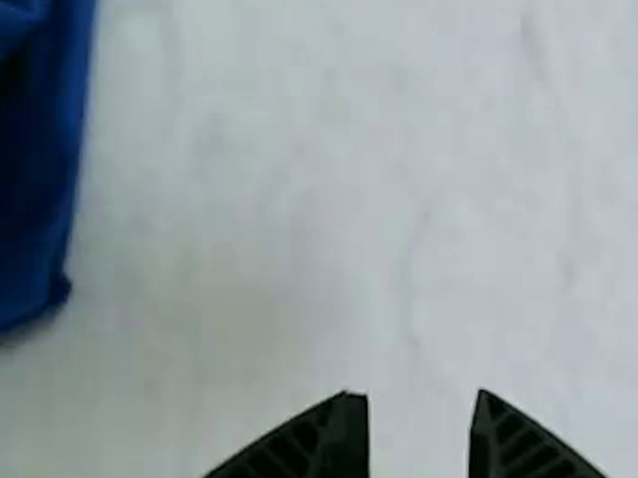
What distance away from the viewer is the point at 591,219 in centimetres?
18.0

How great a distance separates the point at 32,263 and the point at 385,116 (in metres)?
0.084

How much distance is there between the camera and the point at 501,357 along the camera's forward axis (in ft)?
0.591

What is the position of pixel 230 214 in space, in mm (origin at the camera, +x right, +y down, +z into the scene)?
(-20, -6, 197)

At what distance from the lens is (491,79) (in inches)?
7.45

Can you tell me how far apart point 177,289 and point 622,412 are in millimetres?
104

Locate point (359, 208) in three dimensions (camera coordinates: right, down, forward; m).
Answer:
(0.009, -0.007, 0.191)

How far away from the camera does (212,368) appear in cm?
19.3

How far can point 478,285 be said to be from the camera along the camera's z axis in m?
0.183

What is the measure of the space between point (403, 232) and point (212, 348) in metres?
0.051

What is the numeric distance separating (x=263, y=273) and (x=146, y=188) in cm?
3.4

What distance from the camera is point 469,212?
7.33 inches

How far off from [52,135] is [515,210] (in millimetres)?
104

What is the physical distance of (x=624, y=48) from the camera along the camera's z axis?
18.4cm

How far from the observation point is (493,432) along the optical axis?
116mm

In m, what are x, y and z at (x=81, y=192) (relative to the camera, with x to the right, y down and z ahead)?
(-0.055, -0.011, 0.204)

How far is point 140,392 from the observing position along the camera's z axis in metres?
0.195

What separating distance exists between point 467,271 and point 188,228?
0.066 m
